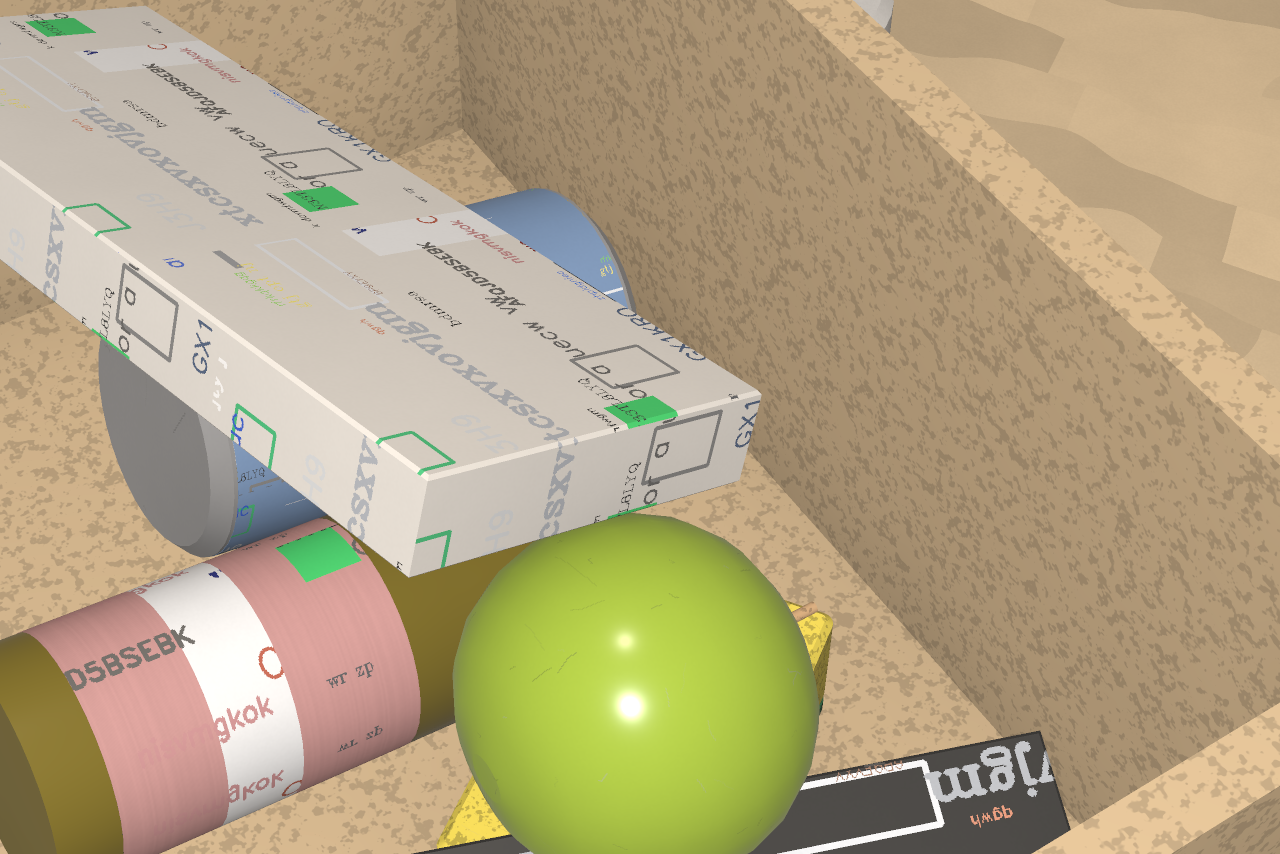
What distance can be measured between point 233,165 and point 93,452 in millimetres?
166

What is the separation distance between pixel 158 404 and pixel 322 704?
0.272 ft

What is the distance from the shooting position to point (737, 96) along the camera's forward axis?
623 mm

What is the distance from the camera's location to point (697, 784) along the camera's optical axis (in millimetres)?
474

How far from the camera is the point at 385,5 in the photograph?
2.427 feet

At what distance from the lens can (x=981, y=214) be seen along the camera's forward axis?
1.796 ft

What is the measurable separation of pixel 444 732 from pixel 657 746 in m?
0.18

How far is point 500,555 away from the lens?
0.59 metres

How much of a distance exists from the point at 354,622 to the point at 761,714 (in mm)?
119

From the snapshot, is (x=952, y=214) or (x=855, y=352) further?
(x=855, y=352)

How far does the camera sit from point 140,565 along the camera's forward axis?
2.229 feet

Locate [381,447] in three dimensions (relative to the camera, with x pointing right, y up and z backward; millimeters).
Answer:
(-49, -4, -464)

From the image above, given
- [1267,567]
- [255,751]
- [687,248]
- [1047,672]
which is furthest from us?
[687,248]

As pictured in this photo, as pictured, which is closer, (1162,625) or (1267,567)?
(1267,567)

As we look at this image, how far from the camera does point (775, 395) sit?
67.8 cm

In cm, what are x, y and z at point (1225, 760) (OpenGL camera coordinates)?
(10.6, -6.0, -44.6)

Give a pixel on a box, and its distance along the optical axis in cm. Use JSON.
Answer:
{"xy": [338, 302], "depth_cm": 51.4}

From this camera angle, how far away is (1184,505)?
0.53 meters
